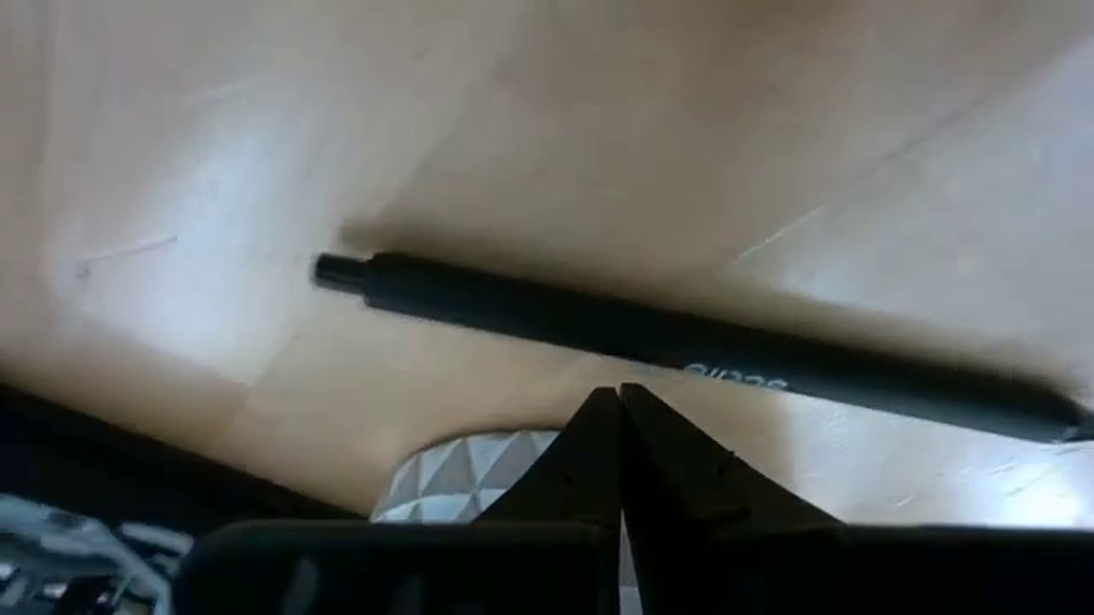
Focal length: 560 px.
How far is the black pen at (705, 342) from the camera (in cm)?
11.2
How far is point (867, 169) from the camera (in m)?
0.088
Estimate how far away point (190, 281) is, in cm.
12.2
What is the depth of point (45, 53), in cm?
8.4
